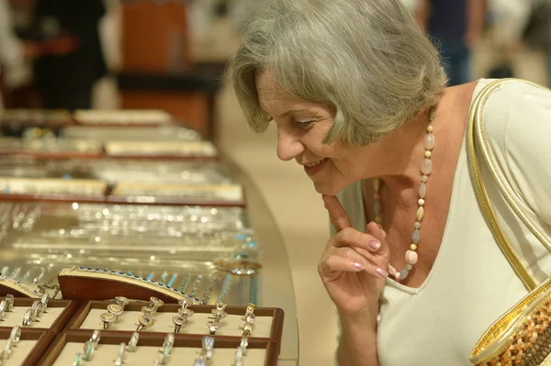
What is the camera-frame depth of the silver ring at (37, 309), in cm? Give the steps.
Edge pixels: (34, 300), (37, 320)
Real size across the line of sight ≈ 2.1 cm
Size in the image = √((37 − 34)² + (320 − 300)²) = 20 px
Focal length ≈ 1460 px
Distance = focal length × real size / size in the image = 1460 × 2.1 / 20 = 153.3 cm
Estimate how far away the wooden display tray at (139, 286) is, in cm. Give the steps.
Edge pixels: (62, 295), (201, 300)
Real size across the line of sight ≈ 15.1 cm
Size in the image = √((201 − 62)² + (300 − 295)²) = 139 px
Distance = focal length × real size / size in the image = 1460 × 15.1 / 139 = 158.6 cm
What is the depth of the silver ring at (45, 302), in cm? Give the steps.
Edge pixels: (47, 293), (42, 311)
Real size across the line of sight ≈ 2.0 cm
Size in the image = √((47 − 42)² + (311 − 293)²) = 19 px
Distance = focal length × real size / size in the image = 1460 × 2.0 / 19 = 153.7 cm
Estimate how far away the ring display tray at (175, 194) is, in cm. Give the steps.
Edge pixels: (110, 192), (243, 194)
Real size across the line of sight ≈ 19.2 cm
Size in the image = √((243 − 110)² + (194 − 192)²) = 133 px
Distance = focal length × real size / size in the image = 1460 × 19.2 / 133 = 210.8 cm
